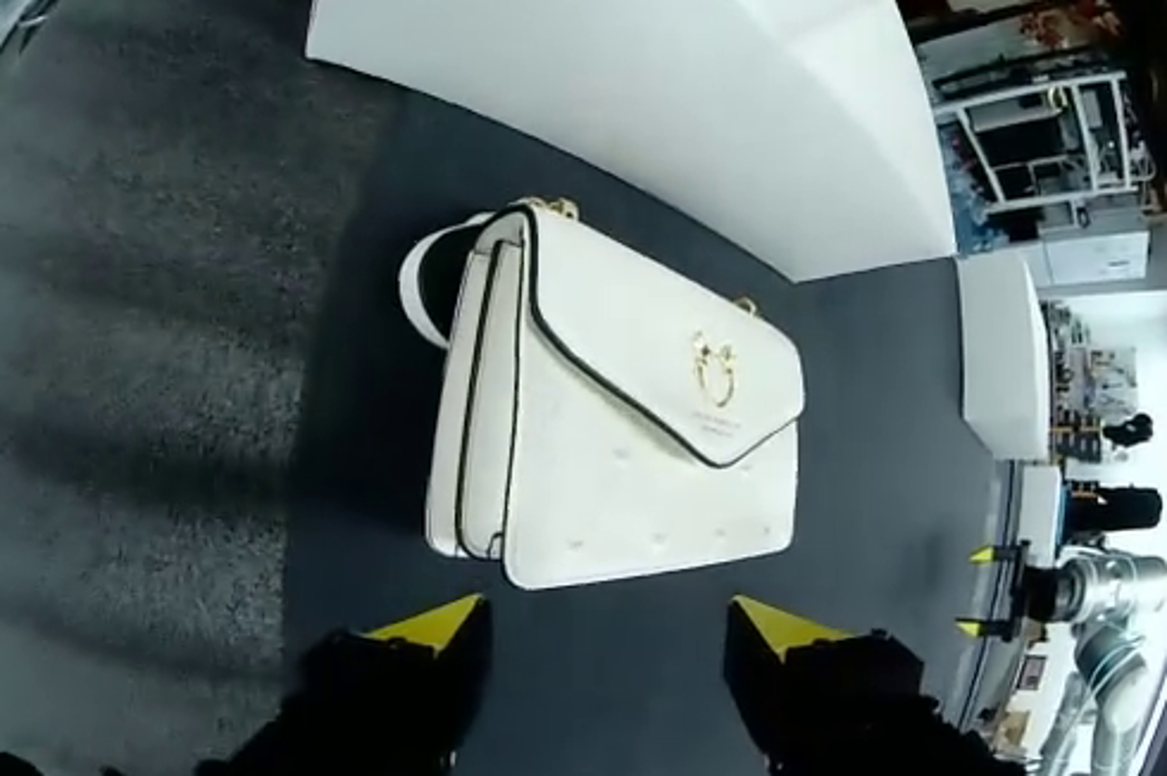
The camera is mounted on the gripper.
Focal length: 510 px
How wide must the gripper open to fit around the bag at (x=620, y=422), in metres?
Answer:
~0.13 m
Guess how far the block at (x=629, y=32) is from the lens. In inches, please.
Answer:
~6 in
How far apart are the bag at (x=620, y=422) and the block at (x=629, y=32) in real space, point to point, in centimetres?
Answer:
~16 cm
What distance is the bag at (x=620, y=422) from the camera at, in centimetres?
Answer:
~19 cm
